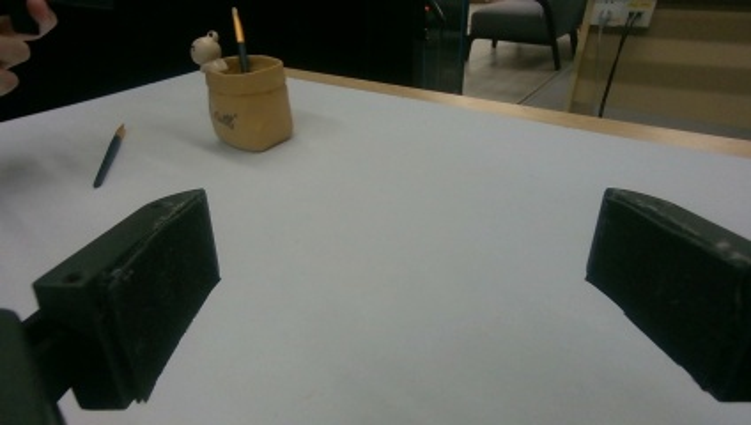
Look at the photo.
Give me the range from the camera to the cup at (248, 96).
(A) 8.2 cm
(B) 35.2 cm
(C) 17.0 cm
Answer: B
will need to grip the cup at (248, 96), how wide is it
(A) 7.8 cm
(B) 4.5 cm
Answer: A
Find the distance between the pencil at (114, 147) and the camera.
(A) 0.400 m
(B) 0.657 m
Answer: A
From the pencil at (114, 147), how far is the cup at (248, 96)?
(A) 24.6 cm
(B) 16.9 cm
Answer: B
